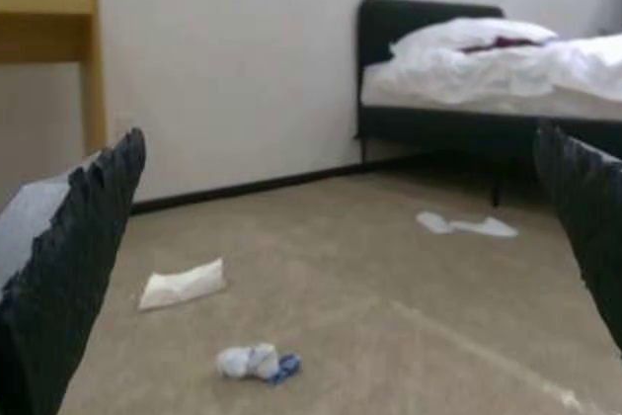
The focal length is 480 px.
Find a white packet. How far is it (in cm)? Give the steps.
Location: (182, 283)
Endpoints: (140, 294), (224, 275)
Size in pixels = √((224 - 140)² + (294 - 275)²) = 86 px
Real size ≈ 25.4 cm
Distance from the camera = focal length · real size / size in pixels = 480 · 25.4 / 86 = 141.8 cm
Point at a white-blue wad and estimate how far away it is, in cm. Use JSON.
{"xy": [258, 362], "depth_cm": 107.6}
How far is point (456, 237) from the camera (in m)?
1.894
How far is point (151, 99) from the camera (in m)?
2.409
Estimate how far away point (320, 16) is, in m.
2.907
